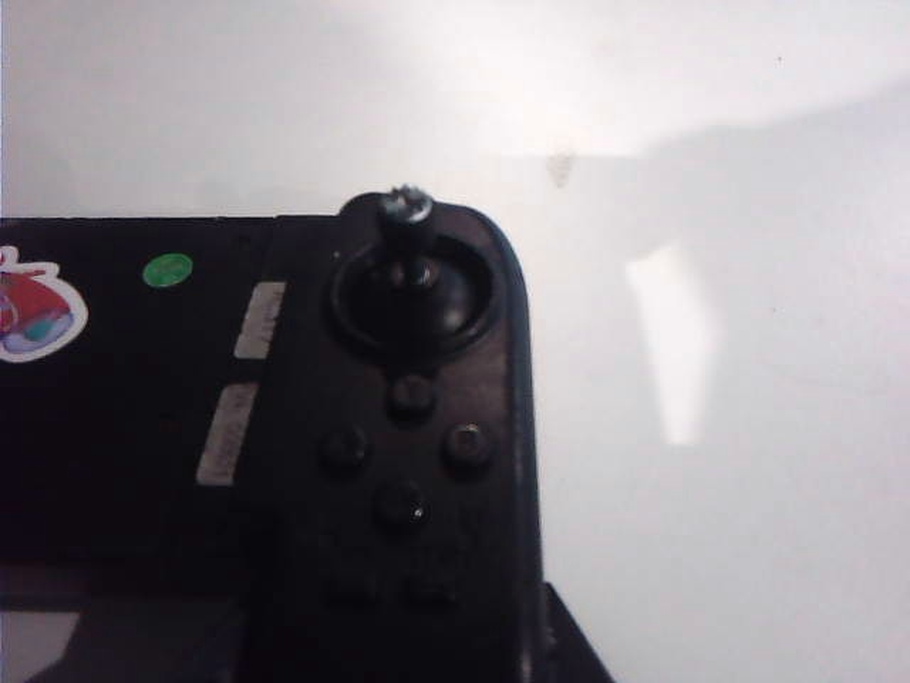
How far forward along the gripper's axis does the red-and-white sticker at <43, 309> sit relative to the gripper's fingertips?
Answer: roughly 4.6 cm
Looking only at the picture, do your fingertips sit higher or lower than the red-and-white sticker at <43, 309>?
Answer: lower
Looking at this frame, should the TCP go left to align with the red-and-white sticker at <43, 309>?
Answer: yes
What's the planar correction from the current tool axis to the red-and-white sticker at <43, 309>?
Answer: 7.3 cm left, then 2.1 cm up
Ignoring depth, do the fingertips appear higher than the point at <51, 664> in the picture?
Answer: yes
